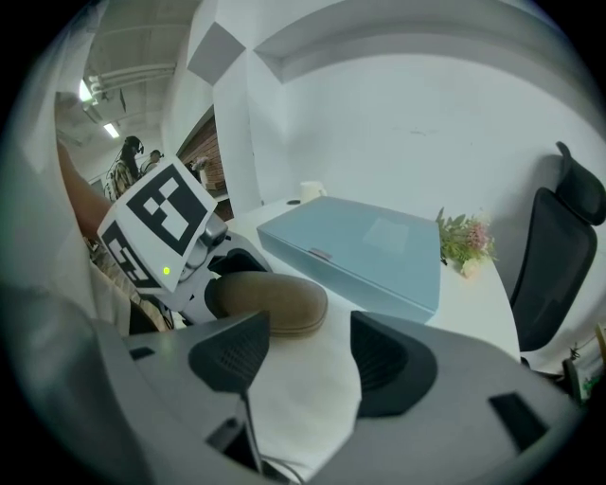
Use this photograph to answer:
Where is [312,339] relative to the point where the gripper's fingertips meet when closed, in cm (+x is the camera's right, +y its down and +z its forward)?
(1.6, 7.5, 5.8)

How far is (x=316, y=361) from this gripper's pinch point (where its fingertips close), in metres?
0.100

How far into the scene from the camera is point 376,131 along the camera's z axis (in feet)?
1.323

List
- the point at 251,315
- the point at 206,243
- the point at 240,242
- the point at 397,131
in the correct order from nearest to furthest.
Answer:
the point at 251,315
the point at 206,243
the point at 240,242
the point at 397,131

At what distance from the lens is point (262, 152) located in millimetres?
583

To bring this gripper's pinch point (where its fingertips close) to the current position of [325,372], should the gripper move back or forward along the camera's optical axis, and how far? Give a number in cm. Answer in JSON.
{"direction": "forward", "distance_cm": 2.3}

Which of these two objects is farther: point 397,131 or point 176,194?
point 397,131

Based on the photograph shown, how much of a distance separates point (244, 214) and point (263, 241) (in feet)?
0.973

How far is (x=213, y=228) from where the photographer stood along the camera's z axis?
4.80 inches

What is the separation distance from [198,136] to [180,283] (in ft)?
7.153

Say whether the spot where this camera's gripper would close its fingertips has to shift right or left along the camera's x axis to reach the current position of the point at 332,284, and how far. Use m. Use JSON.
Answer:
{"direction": "right", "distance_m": 0.049}

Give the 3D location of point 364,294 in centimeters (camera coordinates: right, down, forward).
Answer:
(7.8, 7.1, 17.6)

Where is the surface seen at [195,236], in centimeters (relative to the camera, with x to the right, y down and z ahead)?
(-9.4, -0.4, 10.4)

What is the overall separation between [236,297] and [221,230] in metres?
0.075

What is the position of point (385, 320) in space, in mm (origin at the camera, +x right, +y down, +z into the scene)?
(47, 47, 71)

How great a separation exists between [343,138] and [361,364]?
2.135 feet

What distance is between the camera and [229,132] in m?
0.603

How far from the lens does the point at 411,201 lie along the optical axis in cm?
44.0

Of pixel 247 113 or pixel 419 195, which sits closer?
pixel 419 195

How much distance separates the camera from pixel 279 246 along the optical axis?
267 millimetres

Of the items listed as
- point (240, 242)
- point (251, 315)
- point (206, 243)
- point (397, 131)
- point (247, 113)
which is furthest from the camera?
point (247, 113)

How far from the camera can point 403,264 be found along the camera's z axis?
0.181 meters

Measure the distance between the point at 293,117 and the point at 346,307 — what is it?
79.1 cm

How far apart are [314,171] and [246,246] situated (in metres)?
0.566

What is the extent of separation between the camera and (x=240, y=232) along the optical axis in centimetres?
41.2

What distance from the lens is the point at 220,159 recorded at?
1179mm

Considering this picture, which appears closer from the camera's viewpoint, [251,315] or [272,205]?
[251,315]
